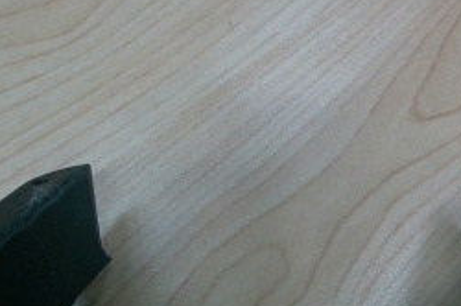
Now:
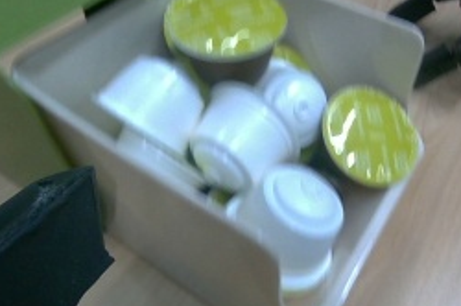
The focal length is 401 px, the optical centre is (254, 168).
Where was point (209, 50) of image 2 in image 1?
out of view
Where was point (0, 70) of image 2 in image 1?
out of view
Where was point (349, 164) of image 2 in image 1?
out of view
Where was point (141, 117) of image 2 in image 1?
out of view
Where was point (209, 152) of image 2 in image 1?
out of view
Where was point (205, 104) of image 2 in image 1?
out of view
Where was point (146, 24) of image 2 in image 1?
out of view
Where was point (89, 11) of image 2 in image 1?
out of view
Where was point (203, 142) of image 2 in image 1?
out of view
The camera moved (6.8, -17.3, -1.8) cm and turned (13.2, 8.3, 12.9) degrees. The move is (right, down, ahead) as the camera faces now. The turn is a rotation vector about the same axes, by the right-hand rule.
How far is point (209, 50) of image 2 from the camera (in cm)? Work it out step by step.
In image 1: out of view, so can't triangulate
Estimated depth ≈ 16.6 cm
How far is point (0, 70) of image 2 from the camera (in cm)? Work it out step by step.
In image 1: out of view, so can't triangulate
Estimated depth ≈ 13.9 cm
